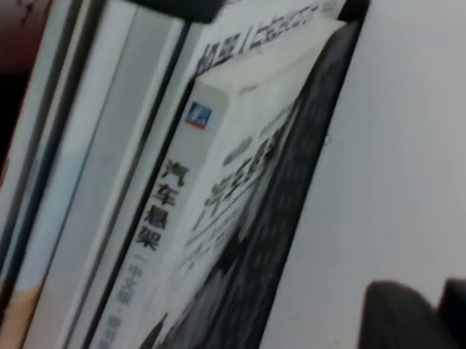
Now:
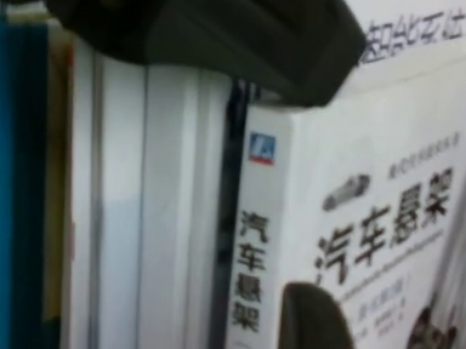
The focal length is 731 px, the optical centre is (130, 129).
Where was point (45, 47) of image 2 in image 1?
out of view
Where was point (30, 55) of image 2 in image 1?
out of view
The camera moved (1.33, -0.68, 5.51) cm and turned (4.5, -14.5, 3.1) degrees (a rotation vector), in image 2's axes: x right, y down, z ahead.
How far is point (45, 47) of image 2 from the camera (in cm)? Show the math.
Same point in image 1: out of view, so can't triangulate
Estimated depth ≈ 23.2 cm
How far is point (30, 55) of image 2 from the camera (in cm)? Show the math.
Same point in image 1: out of view, so can't triangulate
Estimated depth ≈ 23.0 cm
